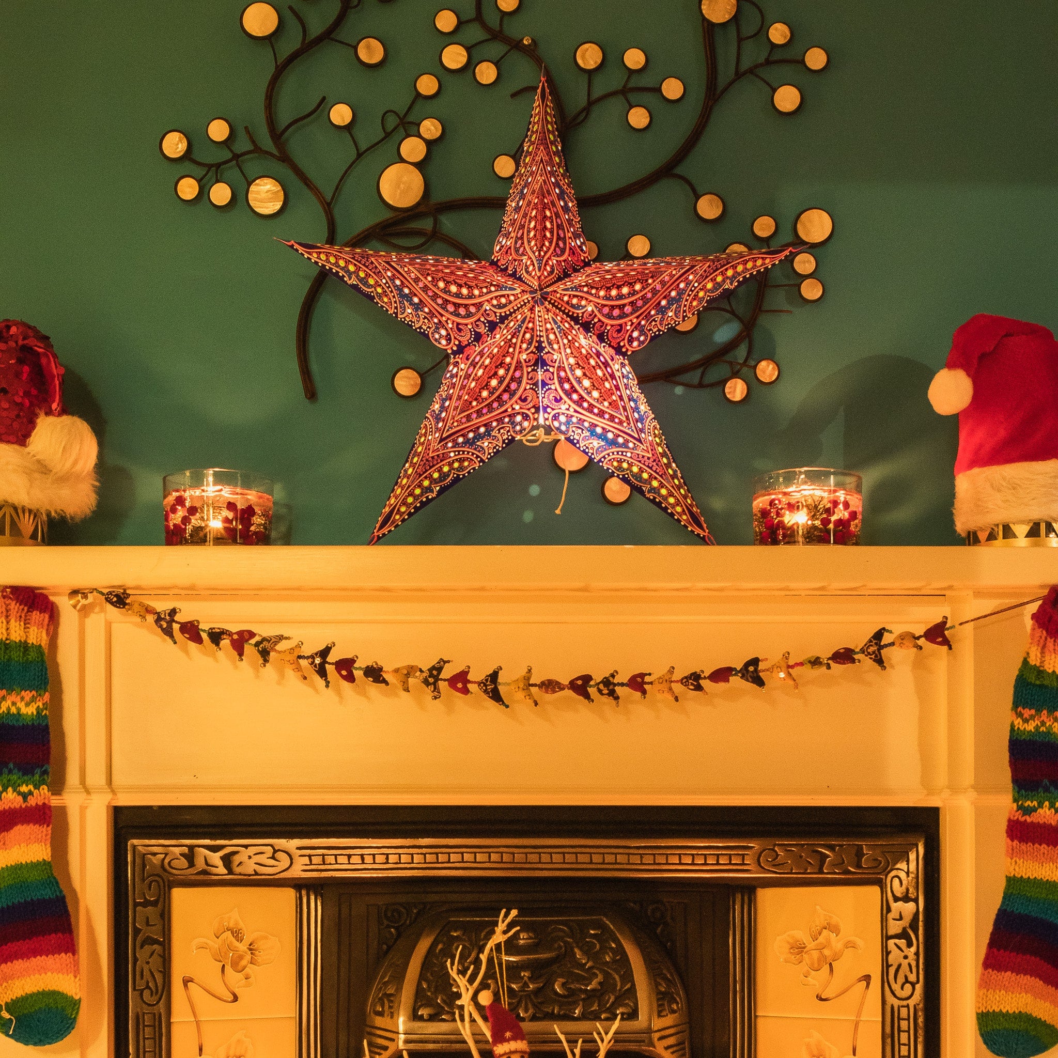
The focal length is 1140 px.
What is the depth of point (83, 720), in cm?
134.3
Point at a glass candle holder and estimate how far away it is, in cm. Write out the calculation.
Location: (217, 507)
Endpoints: (162, 504), (271, 510)
Size in pixels = sqrt((271 - 162)^2 + (510 - 504)^2) = 109 px
True size: about 13.1 cm
Distance from the camera = focal length * true size / size in pixels = 1140 * 13.1 / 109 = 137.0 cm
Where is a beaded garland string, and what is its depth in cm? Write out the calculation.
Location: (522, 685)
Endpoints: (70, 596), (1040, 596)
Size in pixels = 1040 - 70 = 970 px
True size: about 111.9 cm
Distance from the camera = focal length * true size / size in pixels = 1140 * 111.9 / 970 = 131.5 cm
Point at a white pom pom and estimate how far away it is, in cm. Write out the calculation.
Location: (64, 445)
Endpoints: (34, 426), (94, 465)
Size in pixels = sqrt((94 - 34)^2 + (465 - 426)^2) = 72 px
True size: about 8.5 cm
Distance from the camera = focal length * true size / size in pixels = 1140 * 8.5 / 72 = 134.6 cm
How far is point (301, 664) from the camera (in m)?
1.332
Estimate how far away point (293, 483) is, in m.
1.551
